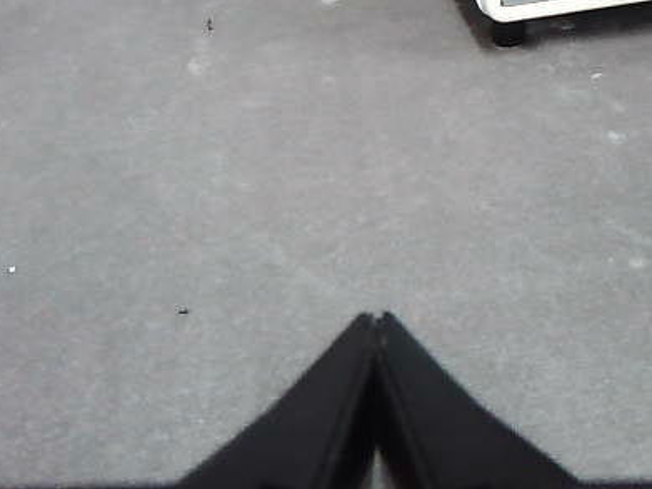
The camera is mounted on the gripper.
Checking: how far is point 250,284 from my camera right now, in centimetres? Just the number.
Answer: 28.9
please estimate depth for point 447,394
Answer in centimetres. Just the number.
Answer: 9.9
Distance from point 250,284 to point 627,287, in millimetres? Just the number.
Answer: 136
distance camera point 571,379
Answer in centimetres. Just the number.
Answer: 23.7
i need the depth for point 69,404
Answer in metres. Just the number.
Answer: 0.259
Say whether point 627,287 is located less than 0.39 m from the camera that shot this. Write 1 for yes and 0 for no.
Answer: 1
